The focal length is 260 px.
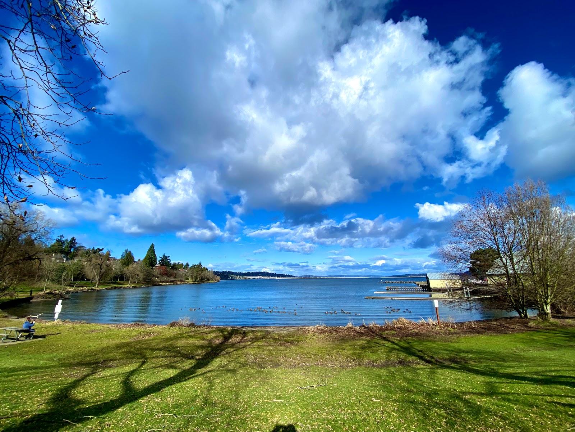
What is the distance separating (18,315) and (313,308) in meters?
39.4

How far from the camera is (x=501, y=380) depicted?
24.0 feet

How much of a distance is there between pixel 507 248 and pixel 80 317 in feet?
150

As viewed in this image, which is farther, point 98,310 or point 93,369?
point 98,310

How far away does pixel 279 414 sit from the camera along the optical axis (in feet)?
18.8

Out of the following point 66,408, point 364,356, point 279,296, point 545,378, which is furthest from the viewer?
point 279,296

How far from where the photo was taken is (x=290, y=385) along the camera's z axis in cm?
773

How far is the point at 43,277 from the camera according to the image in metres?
60.4

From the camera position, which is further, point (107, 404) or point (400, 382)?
point (400, 382)

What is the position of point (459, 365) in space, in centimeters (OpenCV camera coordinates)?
(623, 540, 951)

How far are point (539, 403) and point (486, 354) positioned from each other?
636 centimetres

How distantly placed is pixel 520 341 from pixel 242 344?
46.7 feet

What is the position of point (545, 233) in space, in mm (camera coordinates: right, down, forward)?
(19908, 1372, 20266)

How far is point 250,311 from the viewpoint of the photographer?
41.5m

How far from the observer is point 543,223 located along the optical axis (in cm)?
2027

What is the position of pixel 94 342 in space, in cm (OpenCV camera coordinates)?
(-987, 649, 1346)

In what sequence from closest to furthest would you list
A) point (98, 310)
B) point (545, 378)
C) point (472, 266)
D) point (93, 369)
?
point (545, 378), point (93, 369), point (472, 266), point (98, 310)

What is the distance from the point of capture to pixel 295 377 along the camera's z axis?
8492 millimetres

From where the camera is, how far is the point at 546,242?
20.1 m

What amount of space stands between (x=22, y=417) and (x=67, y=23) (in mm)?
7220

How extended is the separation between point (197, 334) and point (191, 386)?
27.7 feet

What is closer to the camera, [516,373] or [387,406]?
[387,406]

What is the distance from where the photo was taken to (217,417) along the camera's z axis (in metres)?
5.59
